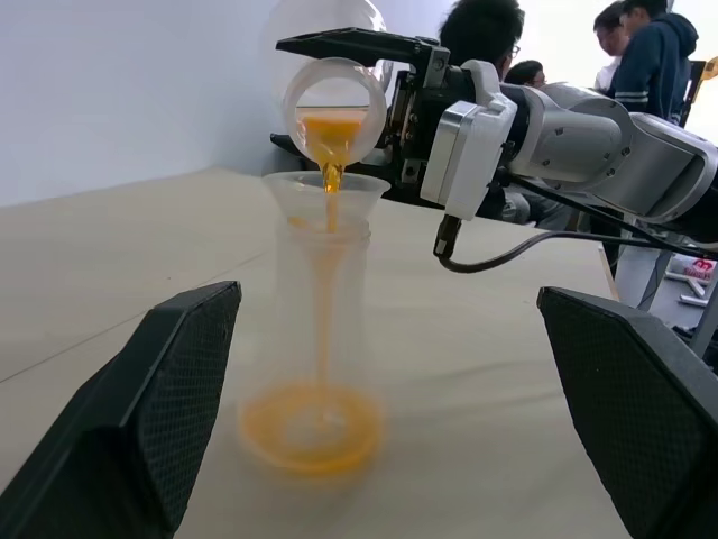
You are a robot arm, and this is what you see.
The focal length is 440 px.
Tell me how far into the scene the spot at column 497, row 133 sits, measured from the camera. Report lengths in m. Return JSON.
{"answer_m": 0.185}

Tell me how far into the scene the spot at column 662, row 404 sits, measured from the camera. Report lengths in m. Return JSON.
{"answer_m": 0.062}

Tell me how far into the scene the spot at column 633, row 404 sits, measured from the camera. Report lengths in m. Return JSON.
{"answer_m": 0.068}

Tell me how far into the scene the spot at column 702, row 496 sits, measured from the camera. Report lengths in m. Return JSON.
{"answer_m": 0.061}

